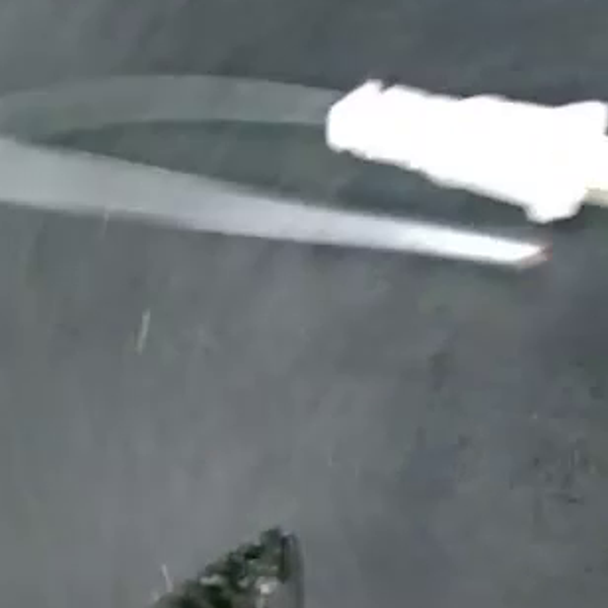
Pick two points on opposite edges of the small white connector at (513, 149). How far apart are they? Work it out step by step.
Physical size ≈ 1.7 cm
Edges: (509, 203), (518, 101)
Apparent size = √((518 - 509)² + (203 - 101)²) = 102 px
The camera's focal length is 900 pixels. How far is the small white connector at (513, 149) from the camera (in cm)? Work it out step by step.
Distance = focal length × physical size / apparent size = 900 × 1.7 / 102 = 15.0 cm
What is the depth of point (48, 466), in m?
0.196
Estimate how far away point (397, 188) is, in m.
0.156
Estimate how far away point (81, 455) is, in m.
0.193
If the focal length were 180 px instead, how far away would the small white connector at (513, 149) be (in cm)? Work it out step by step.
Distance = focal length × physical size / apparent size = 180 × 1.7 / 102 = 3.0 cm
